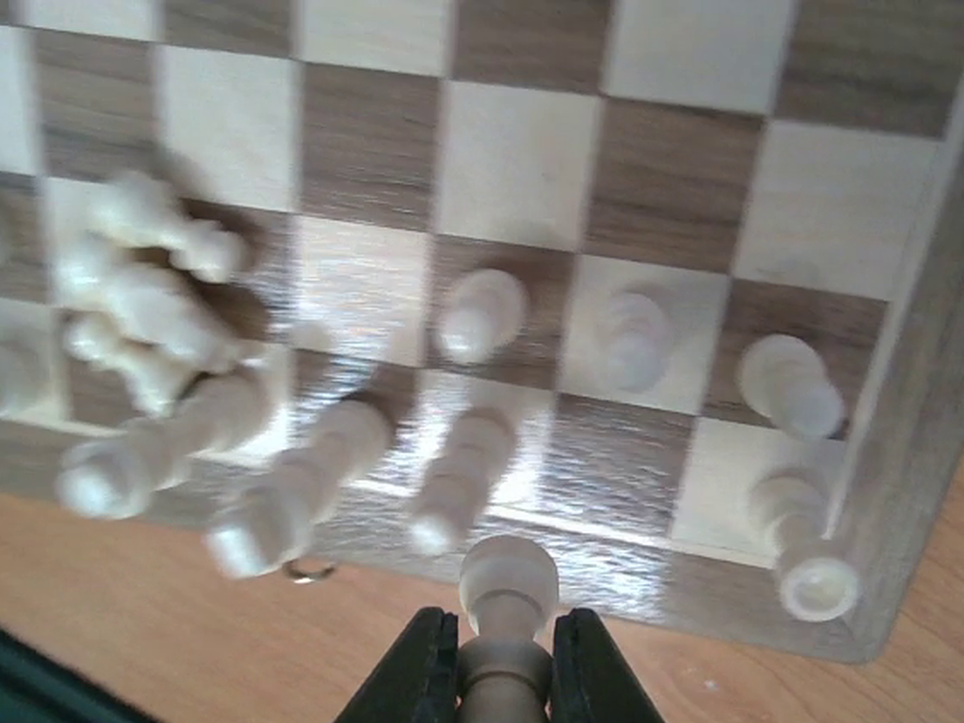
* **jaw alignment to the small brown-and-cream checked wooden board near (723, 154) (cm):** right 4.0; up 5.7
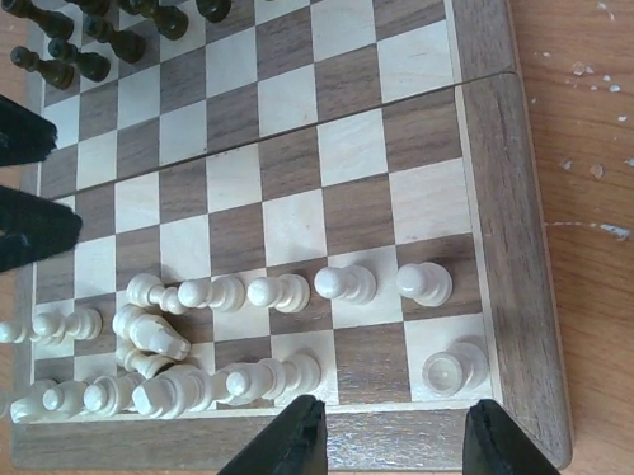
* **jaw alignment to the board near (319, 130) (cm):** left 3.5; up 1.9
